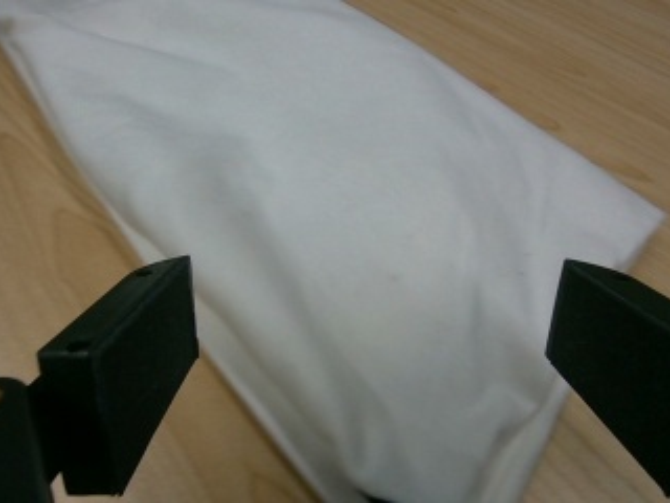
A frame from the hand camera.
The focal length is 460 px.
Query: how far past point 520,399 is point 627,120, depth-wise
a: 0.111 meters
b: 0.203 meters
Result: a: 0.111 meters
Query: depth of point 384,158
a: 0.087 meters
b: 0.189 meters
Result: b: 0.189 meters
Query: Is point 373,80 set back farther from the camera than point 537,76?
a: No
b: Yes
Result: a: No
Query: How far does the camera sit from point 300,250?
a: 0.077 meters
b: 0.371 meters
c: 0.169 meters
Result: c: 0.169 meters
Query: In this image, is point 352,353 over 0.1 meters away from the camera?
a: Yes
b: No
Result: a: Yes
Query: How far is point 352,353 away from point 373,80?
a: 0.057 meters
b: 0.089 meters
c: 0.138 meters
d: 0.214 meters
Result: c: 0.138 meters
